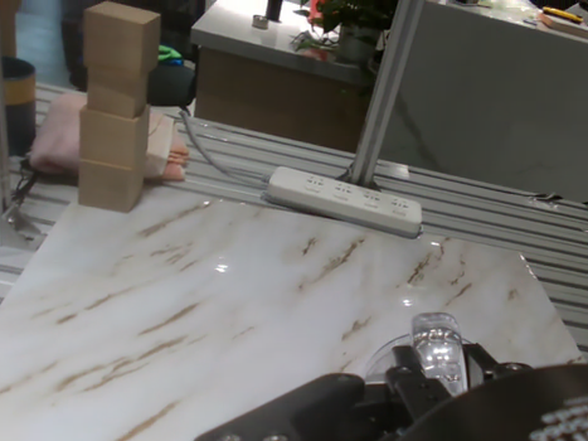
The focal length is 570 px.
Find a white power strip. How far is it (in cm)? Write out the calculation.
Position in the image: (305, 190)
Opposite edges: (270, 182), (420, 220)
Size in the image = sqrt((420 - 270)**2 + (220 - 182)**2) = 155 px
Real size ~ 21.6 cm
Distance = focal length * real size / size in the image = 570 * 21.6 / 155 = 79.4 cm
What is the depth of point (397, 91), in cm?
78.7
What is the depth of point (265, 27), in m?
2.304
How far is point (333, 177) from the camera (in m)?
0.917
